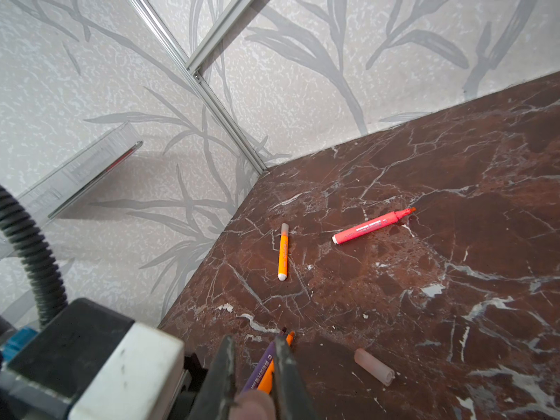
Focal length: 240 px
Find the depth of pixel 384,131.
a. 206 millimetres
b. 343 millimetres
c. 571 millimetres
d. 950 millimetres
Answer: c.
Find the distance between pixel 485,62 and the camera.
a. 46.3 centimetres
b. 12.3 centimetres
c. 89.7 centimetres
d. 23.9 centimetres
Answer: a.
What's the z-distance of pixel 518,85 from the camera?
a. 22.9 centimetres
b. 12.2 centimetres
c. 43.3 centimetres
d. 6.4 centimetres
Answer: c.
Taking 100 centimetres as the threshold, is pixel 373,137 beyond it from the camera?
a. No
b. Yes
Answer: a.
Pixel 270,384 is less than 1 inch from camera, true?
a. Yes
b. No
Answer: b.
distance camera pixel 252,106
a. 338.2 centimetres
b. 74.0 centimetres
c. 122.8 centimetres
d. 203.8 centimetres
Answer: b.
